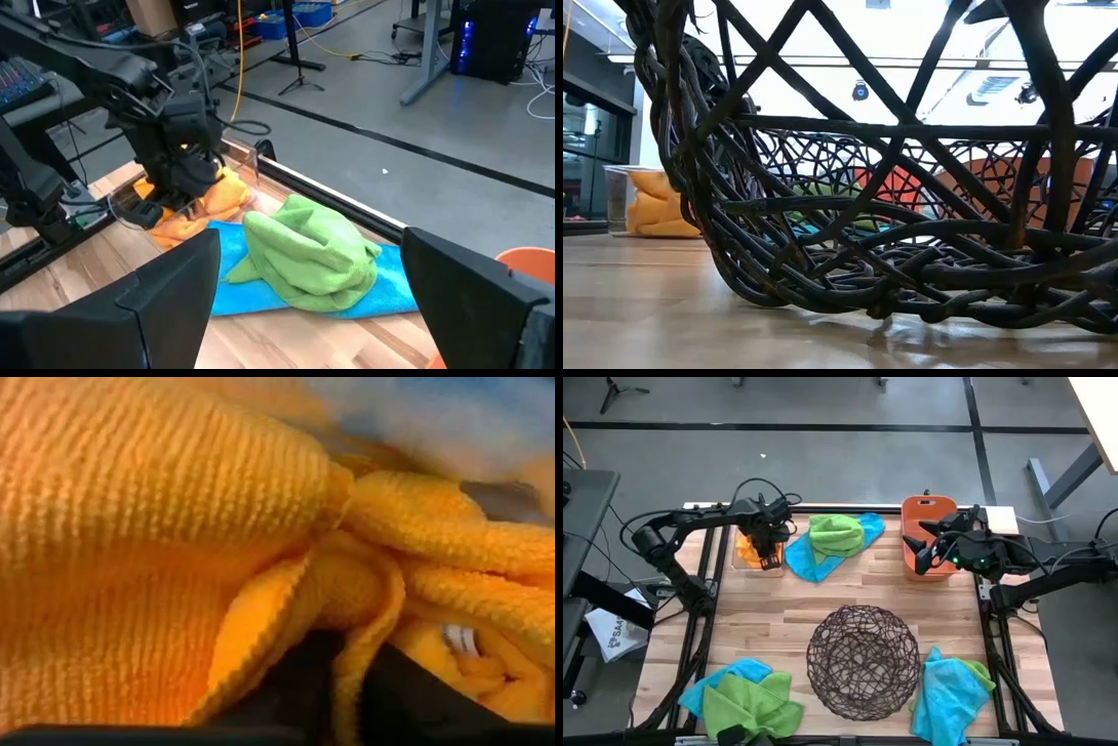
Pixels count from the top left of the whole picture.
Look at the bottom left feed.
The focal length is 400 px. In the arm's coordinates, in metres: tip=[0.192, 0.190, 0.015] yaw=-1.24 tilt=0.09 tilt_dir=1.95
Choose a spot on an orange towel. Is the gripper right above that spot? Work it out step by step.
Orange towel: pixel (340, 621)
Spot straight below the gripper: (343, 648)
Error right in the picture ~ 0.000 m
Error up in the picture ~ 0.017 m
Picture right, in the arm's axes = (cos(yaw), sin(yaw)) = (cos(-1.24), sin(-1.24)) = (0.325, -0.946)
Picture up, in the arm's axes = (-sin(yaw), cos(yaw)) = (0.946, 0.325)
Move = error right * picture right + error up * picture up = 0.000 * (0.325, -0.946) + 0.017 * (0.946, 0.325) = (0.016, 0.006) m
Target = tip + move = (0.192, 0.190) + (0.016, 0.006) = (0.208, 0.196) m
Length of the move = sqrt(0.016**2 + 0.006**2) = 0.017 m
Lined up (within 0.02 m)? 0.017 < 0.02, so yes
